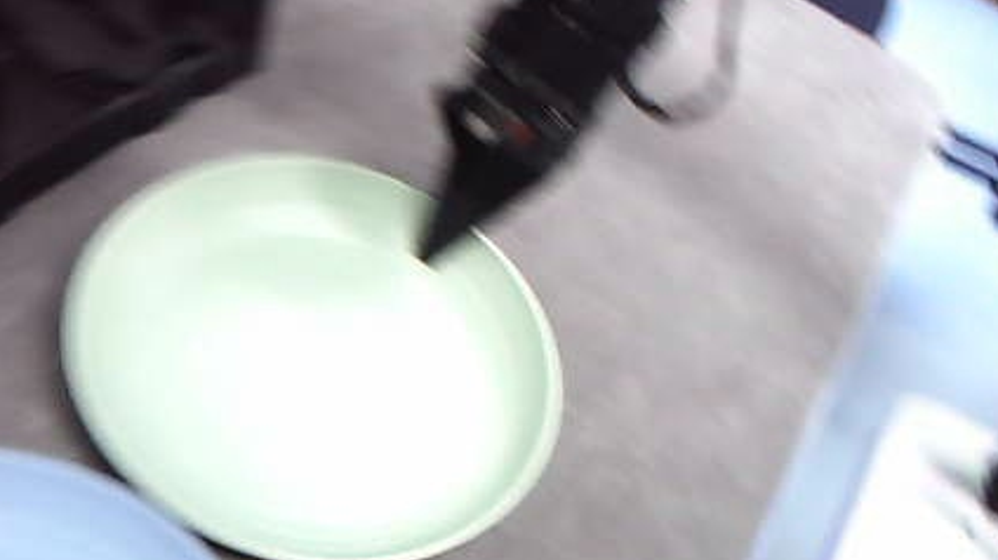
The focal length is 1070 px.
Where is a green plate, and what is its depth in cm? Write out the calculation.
Location: (321, 396)
Edge pixels: (110, 220), (513, 505)
Apparent size = √((513 - 110)² + (505 - 220)²) = 494 px
Actual size ≈ 21.0 cm
Distance = focal length × actual size / apparent size = 1070 × 21.0 / 494 = 45.5 cm
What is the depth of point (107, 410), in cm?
41.2
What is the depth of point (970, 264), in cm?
208.1
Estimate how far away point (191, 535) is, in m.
0.403
